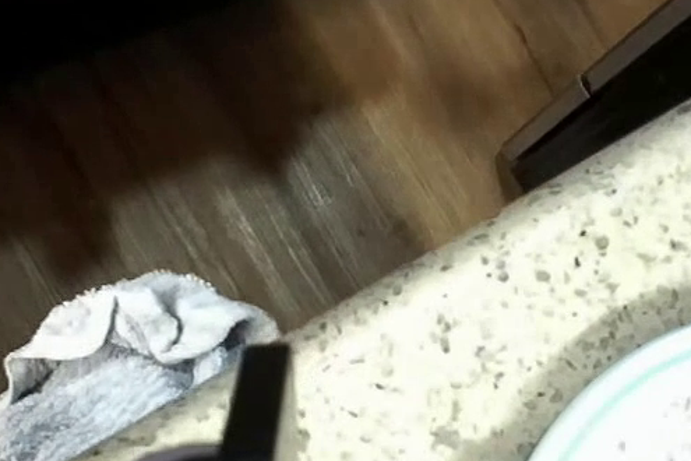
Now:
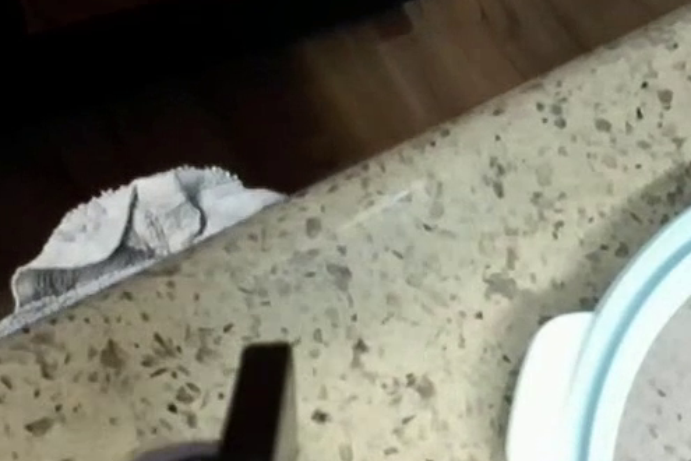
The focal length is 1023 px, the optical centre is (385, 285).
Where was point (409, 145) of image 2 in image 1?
[363, 303]
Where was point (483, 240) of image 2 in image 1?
[430, 395]
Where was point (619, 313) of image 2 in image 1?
[554, 456]
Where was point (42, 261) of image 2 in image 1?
[32, 351]
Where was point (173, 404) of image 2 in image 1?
out of view
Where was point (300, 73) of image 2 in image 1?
[284, 17]
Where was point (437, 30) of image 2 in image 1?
out of view
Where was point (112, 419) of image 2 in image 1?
out of view
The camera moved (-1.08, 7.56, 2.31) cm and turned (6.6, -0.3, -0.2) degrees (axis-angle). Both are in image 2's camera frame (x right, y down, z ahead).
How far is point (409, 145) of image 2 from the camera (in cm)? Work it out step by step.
Same point in image 1: (363, 303)
Lens distortion: small
Corrected for the turn = (363, 303) rotated by (-6.6, 0.3, 0.2) degrees = (368, 422)
Parallax in y = 422 - 145 = 277 px
Pixels from centre = 422 - 285 = 137 px
Depth = (focal length × move down - pixels from centre × move ahead) / parallax = (1023 × 7.56 - 137 × 2.31) / 277 = (7733.88 - 316.47) / 277 = 7417.41 / 277 = 26.8 cm
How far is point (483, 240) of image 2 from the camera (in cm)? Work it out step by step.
Same point in image 1: (430, 395)
Lens distortion: small
Corrected for the turn = (430, 395) rotated by (-6.6, 0.3, 0.2) degrees = (436, 516)
Parallax in y = 516 - 240 = 276 px
Pixels from centre = 516 - 285 = 231 px
Depth = (focal length × move down - pixels from centre × move ahead) / parallax = (1023 × 7.56 - 231 × 2.31) / 276 = (7733.88 - 533.61) / 276 = 7200.27 / 276 = 26.1 cm
